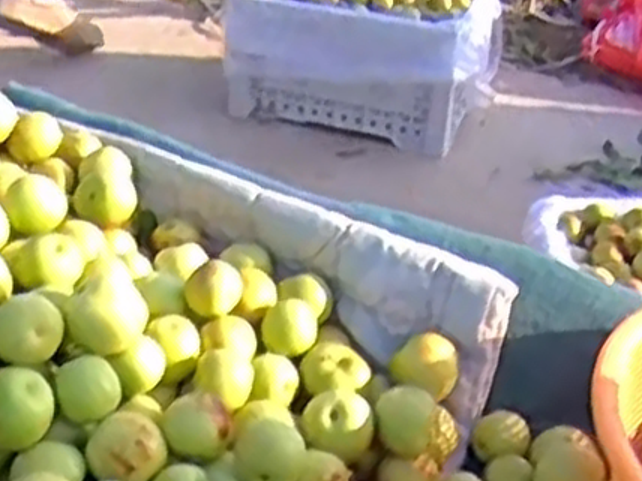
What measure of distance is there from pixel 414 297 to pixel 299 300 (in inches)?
2.92

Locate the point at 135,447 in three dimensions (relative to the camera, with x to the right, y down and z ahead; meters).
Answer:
(-0.094, 0.105, 0.526)

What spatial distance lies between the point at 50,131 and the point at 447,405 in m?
0.34

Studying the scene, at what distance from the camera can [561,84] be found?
2243mm

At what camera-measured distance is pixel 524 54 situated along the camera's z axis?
7.811 feet

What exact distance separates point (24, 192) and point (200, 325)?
13.8cm

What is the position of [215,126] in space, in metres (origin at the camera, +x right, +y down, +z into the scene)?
(-0.207, -0.224, 1.999)

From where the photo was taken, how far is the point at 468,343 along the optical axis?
2.129 ft

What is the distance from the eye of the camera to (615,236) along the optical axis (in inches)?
46.03

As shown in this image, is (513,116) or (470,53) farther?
(513,116)

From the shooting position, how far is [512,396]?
675mm

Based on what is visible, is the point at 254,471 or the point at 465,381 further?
the point at 465,381

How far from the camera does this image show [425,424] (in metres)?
0.60

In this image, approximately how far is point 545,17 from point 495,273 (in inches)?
80.61

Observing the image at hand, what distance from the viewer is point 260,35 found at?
6.157 ft

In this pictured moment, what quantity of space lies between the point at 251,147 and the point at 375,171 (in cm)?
24.1

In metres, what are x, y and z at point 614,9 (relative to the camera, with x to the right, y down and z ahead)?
(0.681, -0.536, 2.353)

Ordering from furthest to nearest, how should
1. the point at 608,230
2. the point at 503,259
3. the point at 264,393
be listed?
1. the point at 608,230
2. the point at 503,259
3. the point at 264,393

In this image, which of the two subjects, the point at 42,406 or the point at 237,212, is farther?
the point at 237,212

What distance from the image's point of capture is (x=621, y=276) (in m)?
1.10

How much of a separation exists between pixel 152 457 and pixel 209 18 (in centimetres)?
204.6

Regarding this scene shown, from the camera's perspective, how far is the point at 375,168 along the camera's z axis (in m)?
1.90

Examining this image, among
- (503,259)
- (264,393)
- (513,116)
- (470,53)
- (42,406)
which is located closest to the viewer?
(42,406)
